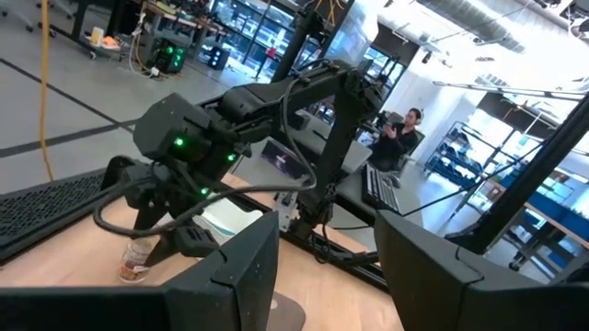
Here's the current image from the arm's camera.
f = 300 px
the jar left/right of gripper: left
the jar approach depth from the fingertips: 24 centimeters
